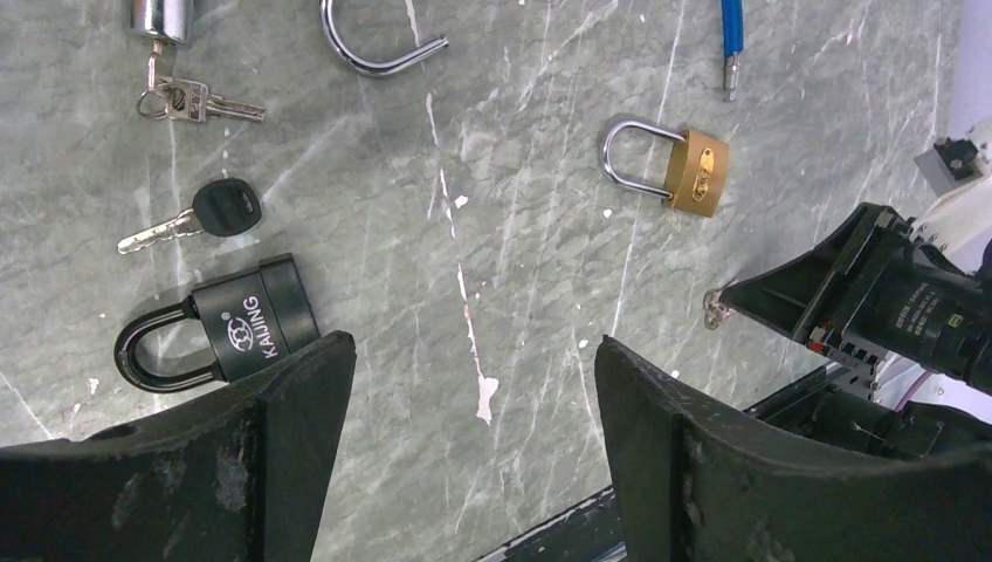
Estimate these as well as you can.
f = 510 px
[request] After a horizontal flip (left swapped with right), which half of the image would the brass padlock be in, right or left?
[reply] left
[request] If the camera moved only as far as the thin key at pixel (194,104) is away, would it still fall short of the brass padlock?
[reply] yes
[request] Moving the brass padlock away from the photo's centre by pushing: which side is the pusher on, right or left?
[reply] left
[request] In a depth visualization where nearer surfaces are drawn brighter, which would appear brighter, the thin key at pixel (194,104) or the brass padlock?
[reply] the thin key
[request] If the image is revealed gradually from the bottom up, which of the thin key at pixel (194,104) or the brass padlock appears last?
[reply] the thin key
